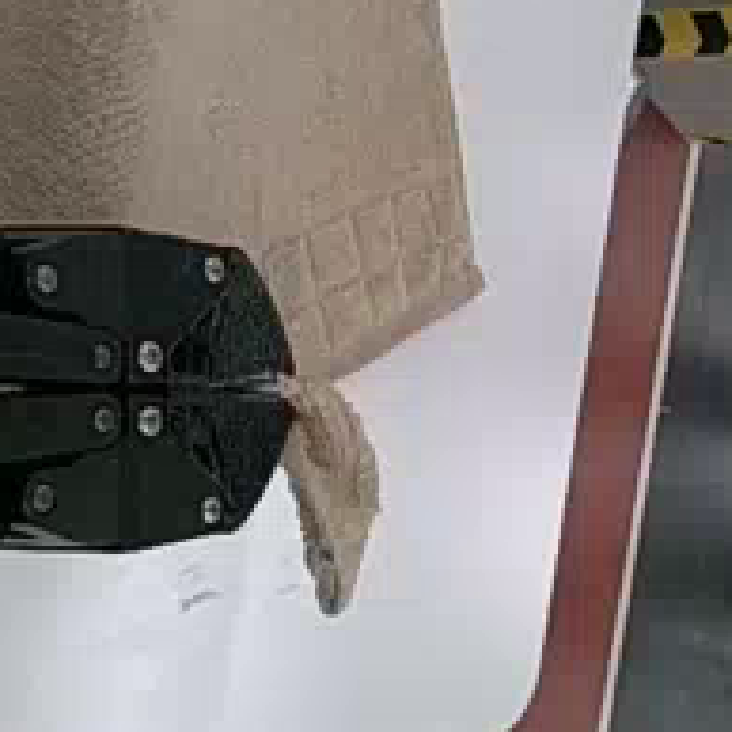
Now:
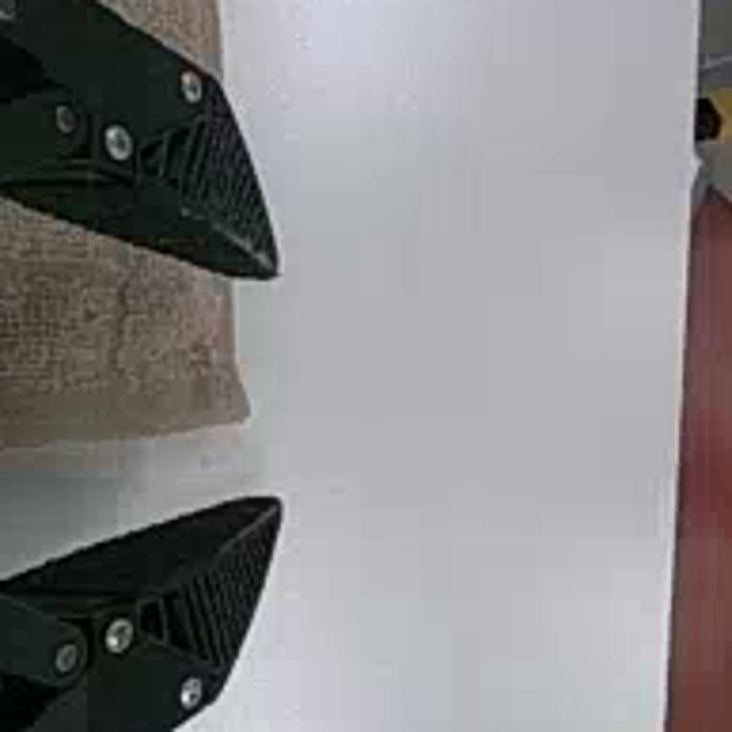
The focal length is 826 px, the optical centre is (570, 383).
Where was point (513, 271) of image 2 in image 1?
[469, 325]
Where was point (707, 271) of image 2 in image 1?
[634, 182]
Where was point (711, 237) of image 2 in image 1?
[642, 147]
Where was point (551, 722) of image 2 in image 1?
[470, 622]
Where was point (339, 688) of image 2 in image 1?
[348, 606]
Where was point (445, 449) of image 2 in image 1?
[417, 454]
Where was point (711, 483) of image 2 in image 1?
[616, 383]
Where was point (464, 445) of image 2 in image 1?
[429, 449]
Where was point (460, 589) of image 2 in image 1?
[420, 542]
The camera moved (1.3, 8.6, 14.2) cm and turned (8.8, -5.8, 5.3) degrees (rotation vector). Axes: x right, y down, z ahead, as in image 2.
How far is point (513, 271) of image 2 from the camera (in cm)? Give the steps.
In image 1: (469, 325)
Lens distortion: small
Without the rotation = (469, 325) rotated by (-8.8, 5.8, -5.3) degrees = (554, 458)
Shift in y = 458 − 271 = 187 px
Pixels from centre = 458 − 383 = 75 px
Depth = (focal length × move down − pixels from centre × move ahead) ÷ shift = (826 × 8.6 − 75 × 14.2) ÷ 187 = (7103.6 − 1065) ÷ 187 = 6038.6 ÷ 187 = 32.3 cm
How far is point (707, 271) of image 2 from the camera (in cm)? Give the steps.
In image 1: (634, 182)
Lens distortion: small
Without the rotation = (634, 182) rotated by (-8.8, 5.8, -5.3) degrees = (703, 302)
Shift in y = 302 − 271 = 31 px
Pixels from centre = 302 − 383 = -81 px
Depth = (focal length × move down − pixels from centre × move ahead) ÷ shift = (826 × 8.6 − (-81) × 14.2) ÷ 31 = (7103.6 − (-1150.2)) ÷ 31 = 8253.8 ÷ 31 = 266.3 cm
